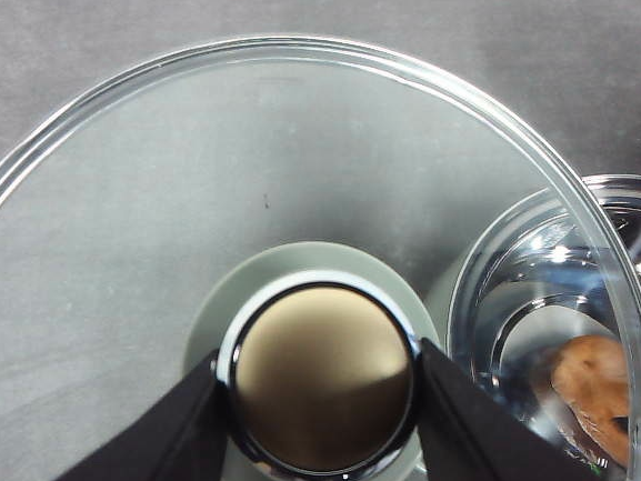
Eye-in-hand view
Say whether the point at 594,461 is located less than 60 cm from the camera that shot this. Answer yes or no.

yes

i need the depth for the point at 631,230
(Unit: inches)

13.7 in

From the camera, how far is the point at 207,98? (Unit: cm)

53.0 cm

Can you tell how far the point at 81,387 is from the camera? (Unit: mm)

413 mm

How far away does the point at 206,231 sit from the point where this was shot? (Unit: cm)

46.7 cm

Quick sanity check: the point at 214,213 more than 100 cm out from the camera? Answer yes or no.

no

